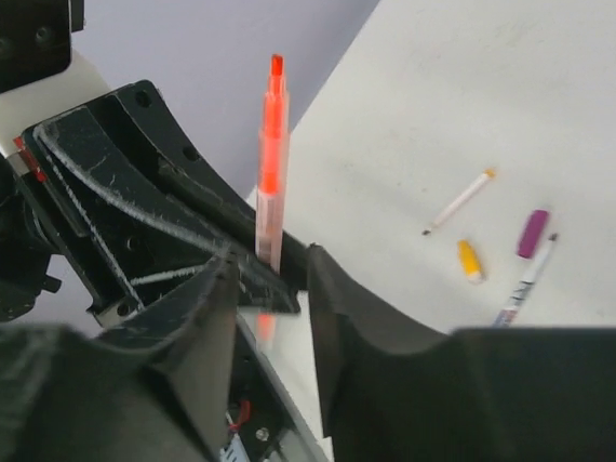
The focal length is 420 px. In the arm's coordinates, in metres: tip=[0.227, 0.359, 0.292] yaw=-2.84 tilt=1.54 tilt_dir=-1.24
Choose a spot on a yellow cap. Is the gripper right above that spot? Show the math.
Yellow cap: pixel (469, 260)
Where the gripper would land: (543, 388)
Error right in the picture ≈ -0.019 m
Error up in the picture ≈ 0.110 m
Picture right, in the arm's axes = (cos(yaw), sin(yaw)) = (cos(-2.84), sin(-2.84)) = (-0.955, -0.297)
Picture up, in the arm's axes = (-sin(yaw), cos(yaw)) = (0.297, -0.955)
Move = error right × picture right + error up × picture up = -0.019 × (-0.955, -0.297) + 0.110 × (0.297, -0.955) = (0.051, -0.099) m
New position = tip + move = (0.227, 0.359) + (0.051, -0.099) = (0.278, 0.260) m
Distance to move = √(0.051² + (-0.099)²) = 0.111 m
Lined up (within 0.02 m)? 0.111 ≥ 0.02, so no
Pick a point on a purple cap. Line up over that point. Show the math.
Purple cap: pixel (532, 232)
Where the gripper would land: (543, 388)
Error right in the picture ≈ 0.036 m, after correcting for the viewing angle (in raw pixels, the point is left of the landing spot)
Error up in the picture ≈ 0.115 m
Picture right, in the arm's axes = (cos(yaw), sin(yaw)) = (cos(-2.84), sin(-2.84)) = (-0.955, -0.297)
Picture up, in the arm's axes = (-sin(yaw), cos(yaw)) = (0.297, -0.955)
Move = error right × picture right + error up × picture up = 0.036 × (-0.955, -0.297) + 0.115 × (0.297, -0.955) = (0.000, -0.121) m
New position = tip + move = (0.227, 0.359) + (0.000, -0.121) = (0.227, 0.238) m
Distance to move = √(0.000² + (-0.121)²) = 0.121 m
Lined up before the move (within 0.02 m)? 0.121 ≥ 0.02, so no
